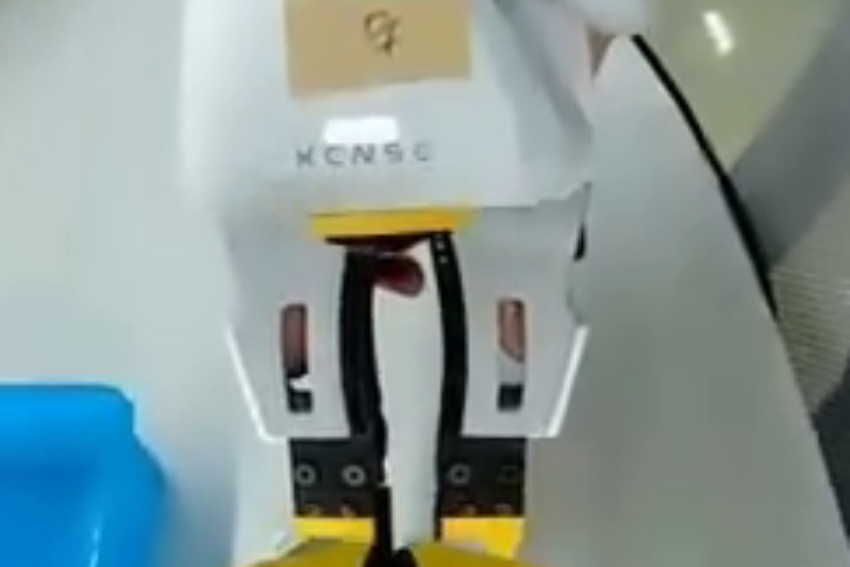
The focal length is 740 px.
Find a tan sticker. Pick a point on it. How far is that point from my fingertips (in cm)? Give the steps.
Where the fingertips would meet: pixel (403, 556), depth ≈ 11.6 cm
Tan sticker: pixel (376, 33), depth ≈ 9.6 cm
Forward = object depth − fingertip depth = 9.6 − 11.6 = -2.0 cm
Right of the fingertips ≈ -0.4 cm
Down from the fingertips ≈ -8.2 cm
Straight-line distance = √(forward² + right² + down²) = √((-2.0)² + (-0.4)² + (-8.2)²) = 8.4 cm
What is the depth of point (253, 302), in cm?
17.1
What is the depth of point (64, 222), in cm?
36.1
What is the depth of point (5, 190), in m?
0.387
